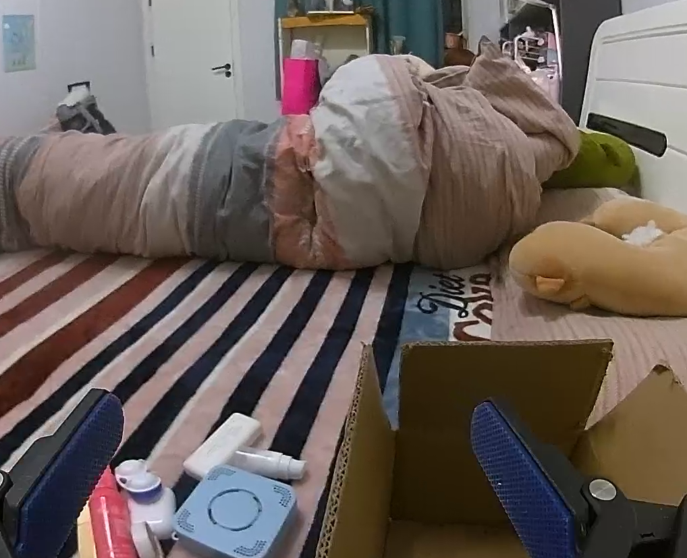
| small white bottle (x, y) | column 271, row 463 |
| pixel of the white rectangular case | column 224, row 444 |
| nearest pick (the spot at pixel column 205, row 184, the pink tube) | pink tube |
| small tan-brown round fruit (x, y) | No small tan-brown round fruit in view. |
